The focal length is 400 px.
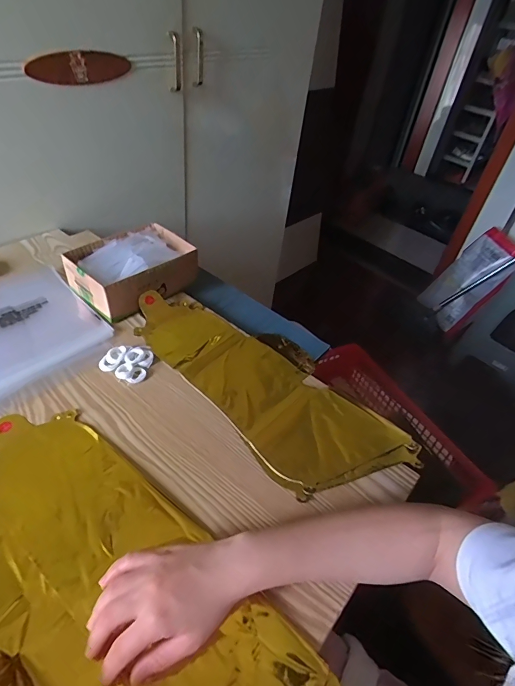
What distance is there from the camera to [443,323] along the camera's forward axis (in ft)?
7.462

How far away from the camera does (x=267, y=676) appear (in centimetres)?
34.0

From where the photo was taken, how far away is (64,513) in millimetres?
416

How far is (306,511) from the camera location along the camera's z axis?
1.469 feet

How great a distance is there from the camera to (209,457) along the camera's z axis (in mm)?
486

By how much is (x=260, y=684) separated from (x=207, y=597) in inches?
3.47

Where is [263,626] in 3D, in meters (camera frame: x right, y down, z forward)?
(0.005, 0.259, 0.365)

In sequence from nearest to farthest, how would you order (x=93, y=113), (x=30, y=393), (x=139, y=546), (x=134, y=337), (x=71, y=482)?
(x=139, y=546) < (x=71, y=482) < (x=30, y=393) < (x=134, y=337) < (x=93, y=113)

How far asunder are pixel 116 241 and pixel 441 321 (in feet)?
6.656

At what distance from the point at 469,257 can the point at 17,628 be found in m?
2.464

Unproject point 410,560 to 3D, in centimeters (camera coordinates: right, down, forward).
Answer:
(14.3, 20.4, 37.6)

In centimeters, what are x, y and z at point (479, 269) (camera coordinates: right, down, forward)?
(123.8, -41.2, 222.7)

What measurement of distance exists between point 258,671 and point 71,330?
0.499 m

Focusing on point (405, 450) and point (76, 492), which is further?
point (405, 450)

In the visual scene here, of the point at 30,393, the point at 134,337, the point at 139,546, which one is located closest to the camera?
the point at 139,546

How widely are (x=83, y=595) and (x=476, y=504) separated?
75.8 centimetres

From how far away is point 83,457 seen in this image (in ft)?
1.516

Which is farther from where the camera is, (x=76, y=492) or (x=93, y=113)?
(x=93, y=113)

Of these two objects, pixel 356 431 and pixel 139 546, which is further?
pixel 356 431

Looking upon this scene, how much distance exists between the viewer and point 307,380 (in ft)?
1.958

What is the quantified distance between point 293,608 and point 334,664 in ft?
0.616

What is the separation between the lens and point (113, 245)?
672 mm

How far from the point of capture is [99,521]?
413mm
